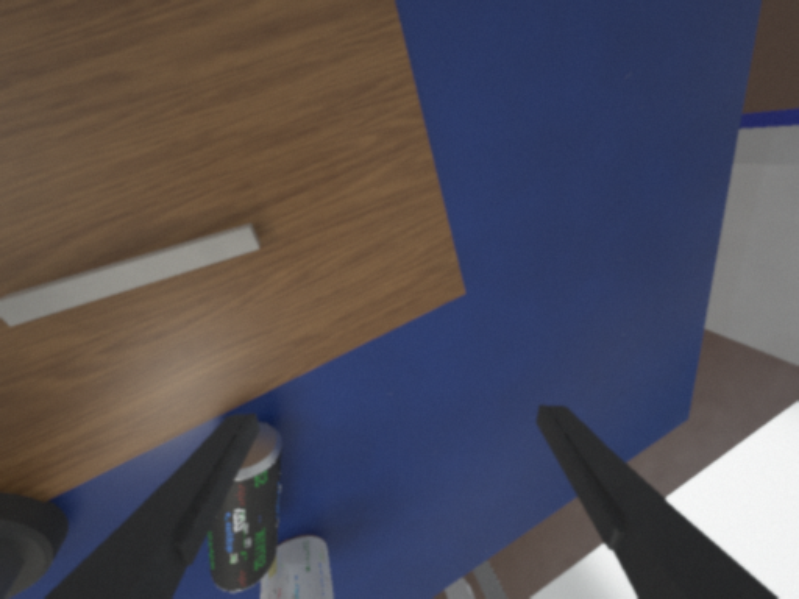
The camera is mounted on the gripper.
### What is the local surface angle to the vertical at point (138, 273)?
90 degrees

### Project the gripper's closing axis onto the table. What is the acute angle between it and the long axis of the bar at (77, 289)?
12 degrees

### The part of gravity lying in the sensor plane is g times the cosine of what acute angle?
59 degrees

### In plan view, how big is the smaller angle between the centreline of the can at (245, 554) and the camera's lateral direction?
80 degrees

